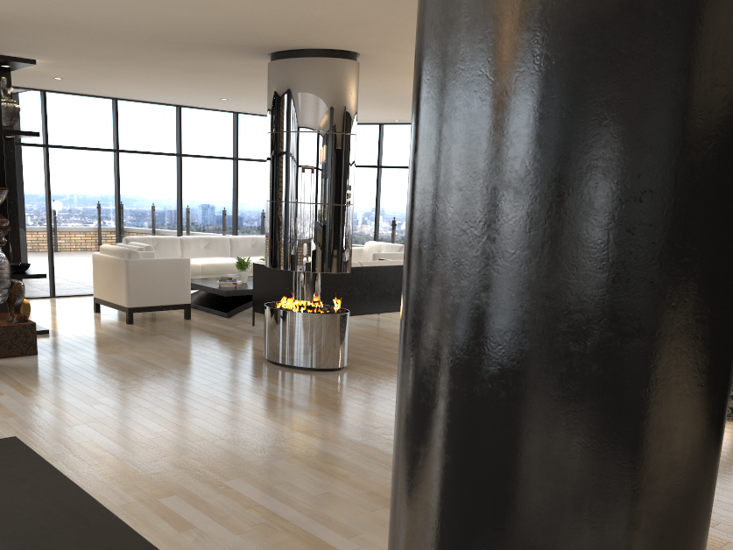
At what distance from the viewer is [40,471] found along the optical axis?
1391 mm

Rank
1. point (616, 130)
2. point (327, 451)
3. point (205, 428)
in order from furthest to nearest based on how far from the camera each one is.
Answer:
point (205, 428) > point (327, 451) > point (616, 130)

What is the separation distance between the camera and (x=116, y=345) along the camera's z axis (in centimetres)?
769

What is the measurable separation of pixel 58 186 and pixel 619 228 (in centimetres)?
1015

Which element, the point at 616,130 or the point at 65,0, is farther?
the point at 65,0

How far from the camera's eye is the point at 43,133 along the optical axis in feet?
34.4

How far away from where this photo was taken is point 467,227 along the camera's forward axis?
74.3 inches

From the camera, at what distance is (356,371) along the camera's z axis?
6999 mm

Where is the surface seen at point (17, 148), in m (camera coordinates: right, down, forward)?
(-4.55, -1.64, 10.29)

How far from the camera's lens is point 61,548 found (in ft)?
3.57

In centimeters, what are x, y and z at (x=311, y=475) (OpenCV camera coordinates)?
(-32, 115, 434)

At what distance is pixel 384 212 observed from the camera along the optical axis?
1352 cm

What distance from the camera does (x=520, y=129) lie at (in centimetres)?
181

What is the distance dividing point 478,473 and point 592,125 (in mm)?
864

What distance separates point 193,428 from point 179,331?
11.9 feet

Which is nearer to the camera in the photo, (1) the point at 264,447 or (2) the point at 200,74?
(1) the point at 264,447

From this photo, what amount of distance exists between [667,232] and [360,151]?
12035 mm

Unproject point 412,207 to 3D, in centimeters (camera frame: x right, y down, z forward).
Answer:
(12, -17, 203)

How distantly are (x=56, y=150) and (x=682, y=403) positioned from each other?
10.2 metres

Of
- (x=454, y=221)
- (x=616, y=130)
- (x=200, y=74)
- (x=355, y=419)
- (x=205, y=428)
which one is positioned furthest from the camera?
(x=200, y=74)

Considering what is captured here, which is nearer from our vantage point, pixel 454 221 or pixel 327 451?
pixel 454 221

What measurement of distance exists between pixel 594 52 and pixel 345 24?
13.6 ft

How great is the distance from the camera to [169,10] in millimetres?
5424
